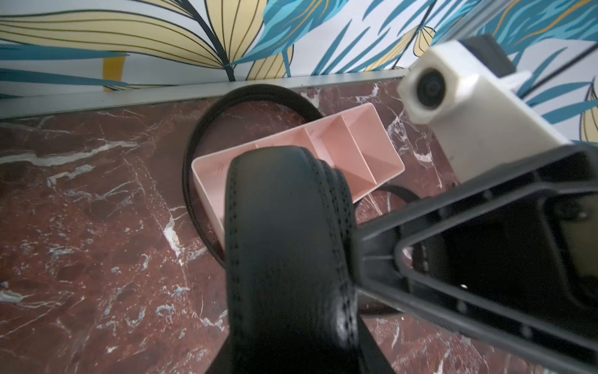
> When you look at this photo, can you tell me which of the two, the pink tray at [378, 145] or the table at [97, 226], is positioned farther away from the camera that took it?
The pink tray.
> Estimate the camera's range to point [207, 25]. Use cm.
Approximately 25.2 centimetres.
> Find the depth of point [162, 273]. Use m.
Approximately 0.230 metres.
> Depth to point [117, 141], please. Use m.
Approximately 0.244 metres.
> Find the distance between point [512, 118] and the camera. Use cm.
Approximately 9.8 centimetres.
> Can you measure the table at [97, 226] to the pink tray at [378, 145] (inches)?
Approximately 14.9 inches.
